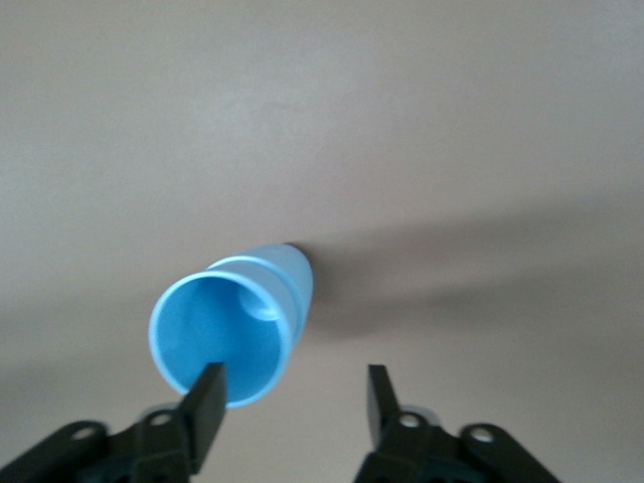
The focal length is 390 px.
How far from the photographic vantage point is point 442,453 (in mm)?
106

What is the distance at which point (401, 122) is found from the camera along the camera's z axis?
32.3 cm

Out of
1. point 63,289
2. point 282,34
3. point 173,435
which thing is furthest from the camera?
point 63,289

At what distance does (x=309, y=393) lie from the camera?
377mm

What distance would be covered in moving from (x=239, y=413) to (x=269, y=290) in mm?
236

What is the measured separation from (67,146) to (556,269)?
1.476 ft

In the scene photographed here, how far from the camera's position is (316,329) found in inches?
14.33

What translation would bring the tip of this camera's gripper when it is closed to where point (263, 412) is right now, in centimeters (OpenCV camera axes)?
(-5.0, 10.8, 22.1)

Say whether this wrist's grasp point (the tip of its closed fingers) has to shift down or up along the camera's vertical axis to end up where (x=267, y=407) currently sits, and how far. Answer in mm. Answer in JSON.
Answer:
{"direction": "down", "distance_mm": 102}

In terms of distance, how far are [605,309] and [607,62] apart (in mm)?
203

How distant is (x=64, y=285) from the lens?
14.92 inches

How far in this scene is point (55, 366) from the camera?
0.396m

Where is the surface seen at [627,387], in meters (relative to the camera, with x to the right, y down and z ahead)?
(0.273, 0.131, 0.348)

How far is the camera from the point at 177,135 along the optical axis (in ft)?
1.122

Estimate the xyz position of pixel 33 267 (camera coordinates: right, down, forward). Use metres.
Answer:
(-0.285, 0.024, 0.378)

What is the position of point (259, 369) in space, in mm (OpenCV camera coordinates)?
(-41, 79, 243)

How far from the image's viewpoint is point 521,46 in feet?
0.998

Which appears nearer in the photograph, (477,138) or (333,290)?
(477,138)

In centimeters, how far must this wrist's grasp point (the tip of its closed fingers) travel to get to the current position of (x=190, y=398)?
5.0

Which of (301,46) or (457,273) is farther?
(457,273)

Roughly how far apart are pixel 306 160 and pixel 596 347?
1.004 ft

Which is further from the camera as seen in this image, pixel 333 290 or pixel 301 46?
pixel 333 290

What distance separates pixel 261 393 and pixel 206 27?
0.961 feet

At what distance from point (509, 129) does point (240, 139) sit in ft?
0.738

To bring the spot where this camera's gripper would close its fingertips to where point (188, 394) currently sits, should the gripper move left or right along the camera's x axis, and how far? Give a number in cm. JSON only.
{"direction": "left", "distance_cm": 3.5}

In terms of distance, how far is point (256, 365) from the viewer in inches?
9.90

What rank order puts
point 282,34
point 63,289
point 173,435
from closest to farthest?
1. point 173,435
2. point 282,34
3. point 63,289
